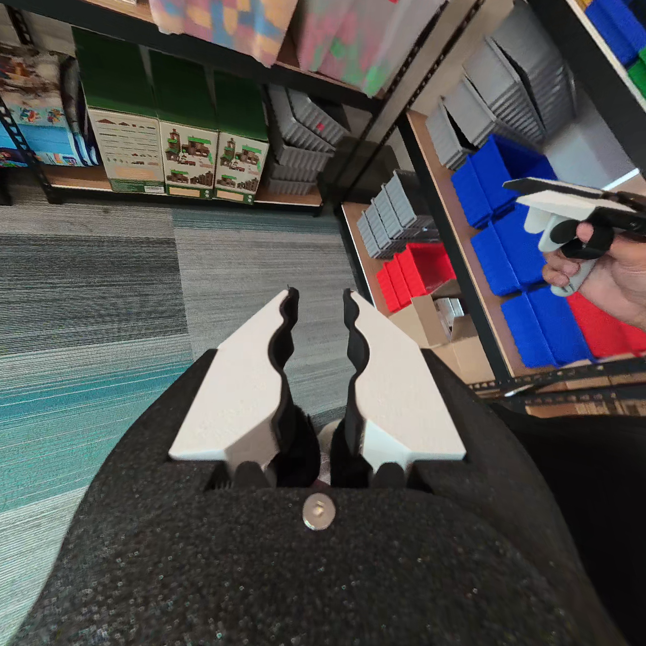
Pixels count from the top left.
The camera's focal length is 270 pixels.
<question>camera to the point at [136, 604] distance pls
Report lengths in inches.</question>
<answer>1.6 inches, roughly.</answer>
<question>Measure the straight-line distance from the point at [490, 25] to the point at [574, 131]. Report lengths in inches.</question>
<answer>Just about 22.1 inches.</answer>
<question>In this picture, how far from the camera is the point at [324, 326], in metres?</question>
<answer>Approximately 1.423 metres.</answer>
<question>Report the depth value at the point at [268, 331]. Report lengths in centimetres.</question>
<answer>10.3 centimetres or so.</answer>
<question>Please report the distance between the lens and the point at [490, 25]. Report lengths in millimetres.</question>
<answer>About 1051 millimetres from the camera.</answer>
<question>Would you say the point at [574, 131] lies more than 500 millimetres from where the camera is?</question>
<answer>Yes.</answer>
